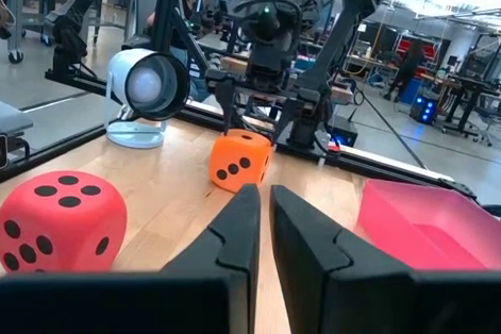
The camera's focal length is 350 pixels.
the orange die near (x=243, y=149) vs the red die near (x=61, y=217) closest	The red die.
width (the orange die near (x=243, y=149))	8.8 centimetres.
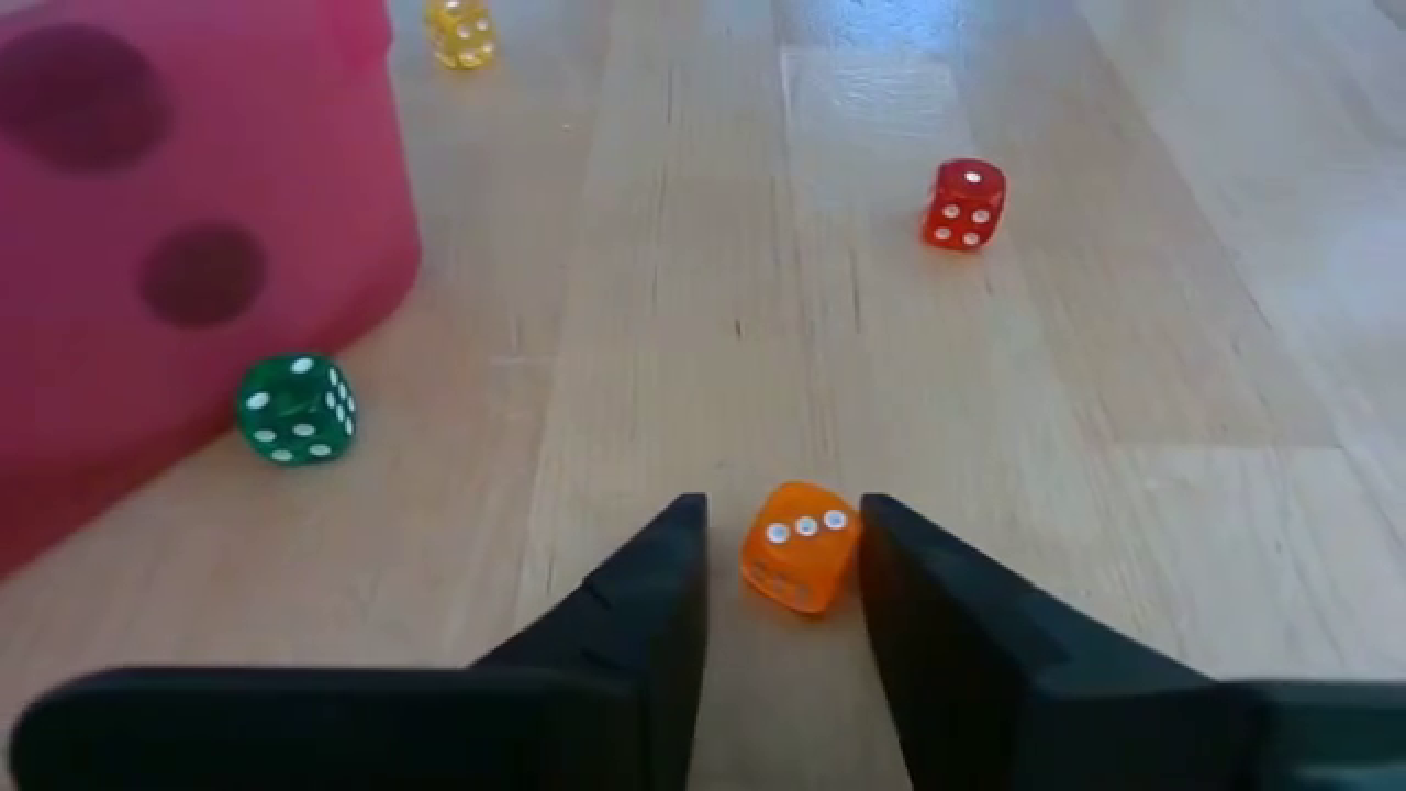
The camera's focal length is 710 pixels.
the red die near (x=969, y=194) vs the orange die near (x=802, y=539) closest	The orange die.
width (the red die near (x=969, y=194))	1.4 centimetres.
